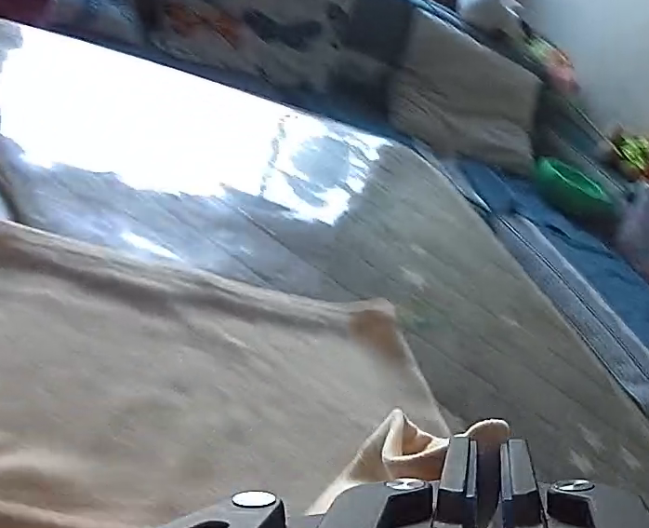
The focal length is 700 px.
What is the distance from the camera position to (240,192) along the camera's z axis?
1.670ft

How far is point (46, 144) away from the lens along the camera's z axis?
43.3cm

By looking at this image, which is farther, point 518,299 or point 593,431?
point 518,299

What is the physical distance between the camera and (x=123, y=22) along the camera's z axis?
157.1 cm

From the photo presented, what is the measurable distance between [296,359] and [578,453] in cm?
20.4

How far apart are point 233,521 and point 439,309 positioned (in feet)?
1.384

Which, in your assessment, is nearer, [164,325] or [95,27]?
[164,325]

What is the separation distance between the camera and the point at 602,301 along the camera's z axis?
5.371 ft

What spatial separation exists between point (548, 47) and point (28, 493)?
9.031 ft

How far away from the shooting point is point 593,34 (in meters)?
2.635

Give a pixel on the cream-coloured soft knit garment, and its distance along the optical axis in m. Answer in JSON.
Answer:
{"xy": [130, 367], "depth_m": 0.305}

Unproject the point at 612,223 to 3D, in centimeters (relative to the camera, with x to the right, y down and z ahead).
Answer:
(94.5, -13.7, 213.6)

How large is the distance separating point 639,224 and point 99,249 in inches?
77.99

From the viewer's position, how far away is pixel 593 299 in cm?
163.7

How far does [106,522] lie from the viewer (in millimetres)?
233

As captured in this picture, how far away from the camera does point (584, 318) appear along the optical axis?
5.248 feet

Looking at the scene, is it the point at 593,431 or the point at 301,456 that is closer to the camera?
the point at 301,456

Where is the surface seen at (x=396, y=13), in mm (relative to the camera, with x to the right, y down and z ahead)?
(208, -813, 2136)
